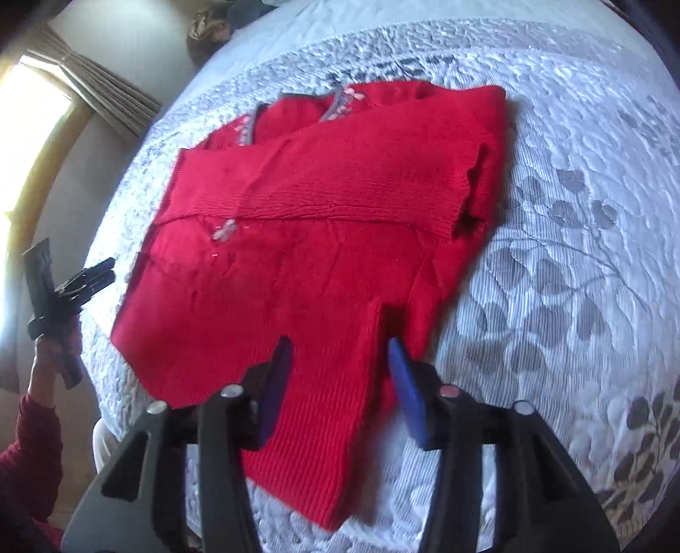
larger camera distance the point at (x=412, y=65) or the point at (x=175, y=384):
the point at (x=412, y=65)
the point at (x=486, y=394) distance from viewpoint:
4.6 in
viewer distance to the point at (x=501, y=258):
5.5 in
farther item, the point at (x=409, y=439) vs the point at (x=482, y=77):
the point at (x=482, y=77)
